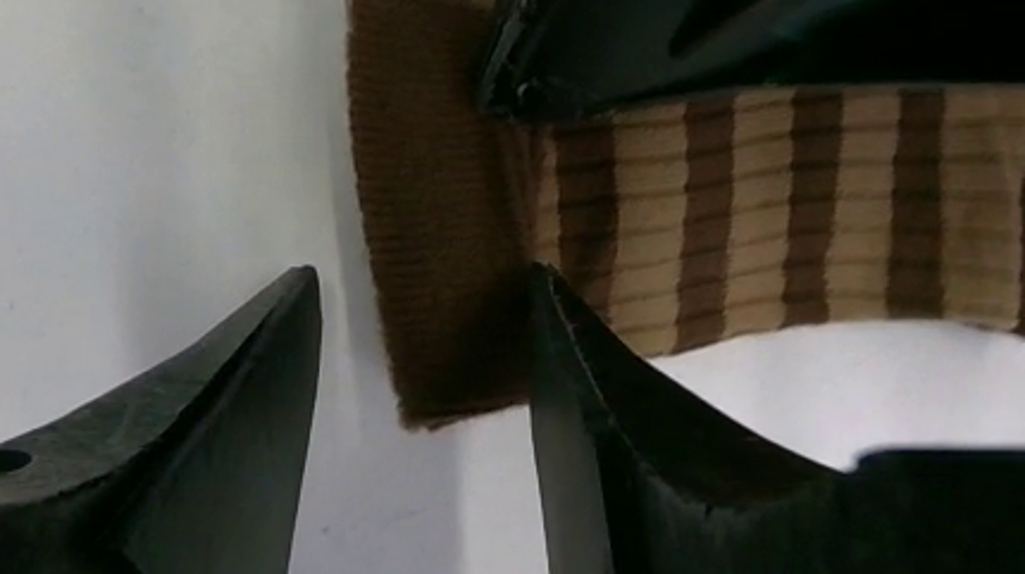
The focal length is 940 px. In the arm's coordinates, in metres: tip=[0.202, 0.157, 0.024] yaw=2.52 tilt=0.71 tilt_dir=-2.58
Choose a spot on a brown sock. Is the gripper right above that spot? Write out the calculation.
Brown sock: at (759, 210)
Where the gripper would land: (409, 279)
Offset right in the image: about 0.072 m
Offset up in the image: about 0.005 m
Image right, in the arm's axes = (cos(yaw), sin(yaw)) = (cos(2.52), sin(2.52)) = (-0.813, 0.582)
Image up, in the arm's axes = (-sin(yaw), cos(yaw)) = (-0.582, -0.813)
Move = offset right * image right + offset up * image up = 0.072 * (-0.813, 0.582) + 0.005 * (-0.582, -0.813) = (-0.061, 0.038) m
Goal = tip + move = (0.202, 0.157) + (-0.061, 0.038) = (0.141, 0.195) m
Distance to move = sqrt((-0.061)^2 + 0.038^2) = 0.072 m
Lined up (within 0.02 m)? 0.072 >= 0.02, so no
